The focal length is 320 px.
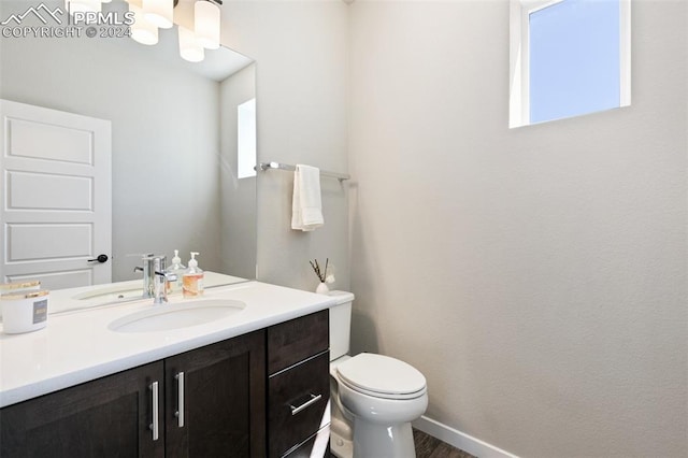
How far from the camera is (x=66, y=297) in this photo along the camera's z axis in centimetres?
102

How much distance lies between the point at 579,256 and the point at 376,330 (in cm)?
114

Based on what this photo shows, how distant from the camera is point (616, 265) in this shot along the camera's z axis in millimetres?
1224

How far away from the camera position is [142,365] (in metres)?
0.73

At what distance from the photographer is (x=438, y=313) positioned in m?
1.69

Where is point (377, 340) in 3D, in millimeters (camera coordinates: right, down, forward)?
(210, 690, 1979)

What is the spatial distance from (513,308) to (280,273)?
114cm

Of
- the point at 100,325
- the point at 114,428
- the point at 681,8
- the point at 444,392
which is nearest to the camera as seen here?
the point at 114,428

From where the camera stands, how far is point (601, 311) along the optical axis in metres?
1.25

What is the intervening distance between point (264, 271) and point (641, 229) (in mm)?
1573

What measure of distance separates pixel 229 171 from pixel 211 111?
0.27 m

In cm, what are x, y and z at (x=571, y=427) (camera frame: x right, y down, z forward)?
(94, 82, 132)

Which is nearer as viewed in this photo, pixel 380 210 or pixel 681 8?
pixel 681 8

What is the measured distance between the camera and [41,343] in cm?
78

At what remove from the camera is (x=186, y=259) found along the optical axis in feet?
4.36

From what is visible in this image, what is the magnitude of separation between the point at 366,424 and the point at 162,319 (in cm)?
94

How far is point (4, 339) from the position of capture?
79 centimetres

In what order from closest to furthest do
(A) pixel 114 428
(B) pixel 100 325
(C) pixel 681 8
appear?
(A) pixel 114 428 → (B) pixel 100 325 → (C) pixel 681 8

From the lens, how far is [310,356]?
3.74ft

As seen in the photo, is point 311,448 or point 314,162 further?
point 314,162

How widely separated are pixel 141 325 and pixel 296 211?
86 cm

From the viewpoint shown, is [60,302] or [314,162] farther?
[314,162]

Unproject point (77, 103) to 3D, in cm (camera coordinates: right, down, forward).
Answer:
(-87, -41, 104)
